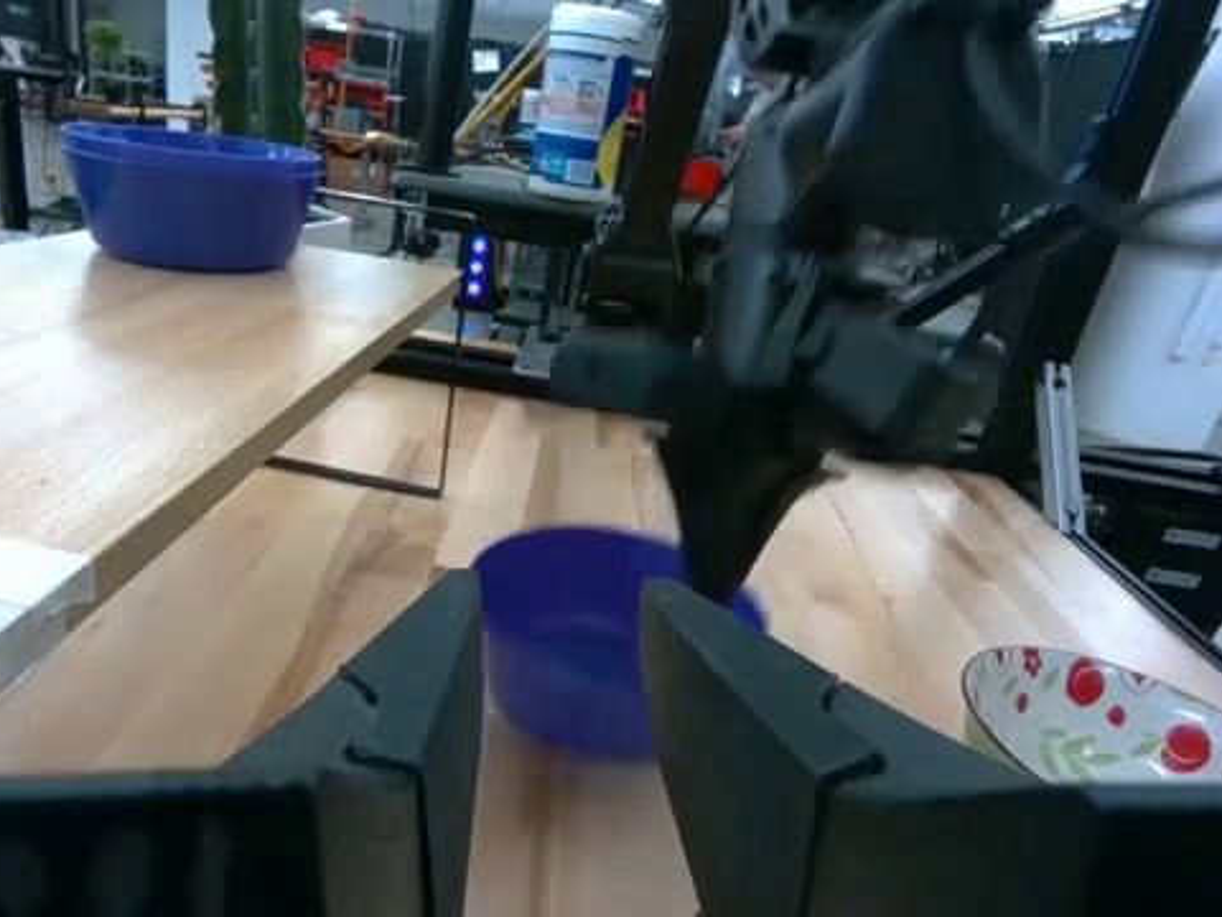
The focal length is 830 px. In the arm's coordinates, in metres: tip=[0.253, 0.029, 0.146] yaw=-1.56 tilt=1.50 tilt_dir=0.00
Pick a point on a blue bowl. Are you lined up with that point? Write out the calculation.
Blue bowl: pixel (179, 217)
Where the gripper would land if it went straight down: (535, 789)
Offset right in the image ≈ -0.160 m
Offset up in the image ≈ 0.306 m
Image right, in the arm's axes = (cos(yaw), sin(yaw)) = (cos(-1.56), sin(-1.56)) = (0.011, -1.000)
Image up, in the arm's axes = (-sin(yaw), cos(yaw)) = (1.000, 0.011)
Move = offset right × image right + offset up × image up = -0.160 × (0.011, -1.000) + 0.306 × (1.000, 0.011) = (0.304, 0.163) m
Goal = tip + move = (0.253, 0.029) + (0.304, 0.163) = (0.557, 0.192) m
Distance to move = √(0.304² + 0.163²) = 0.345 m
Lined up (within 0.02 m)? 0.345 ≥ 0.02, so no
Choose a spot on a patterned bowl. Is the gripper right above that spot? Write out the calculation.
Patterned bowl: pixel (1075, 717)
Where the gripper would land if it went straight down: (535, 789)
Offset right in the image ≈ 0.244 m
Offset up in the image ≈ 0.168 m
Image right, in the arm's axes = (cos(yaw), sin(yaw)) = (cos(-1.56), sin(-1.56)) = (0.011, -1.000)
Image up, in the arm's axes = (-sin(yaw), cos(yaw)) = (1.000, 0.011)
Move = offset right × image right + offset up × image up = 0.244 × (0.011, -1.000) + 0.168 × (1.000, 0.011) = (0.171, -0.242) m
Goal = tip + move = (0.253, 0.029) + (0.171, -0.242) = (0.424, -0.213) m
Distance to move = √(0.171² + (-0.242)²) = 0.296 m
Lined up (within 0.02 m)? 0.296 ≥ 0.02, so no
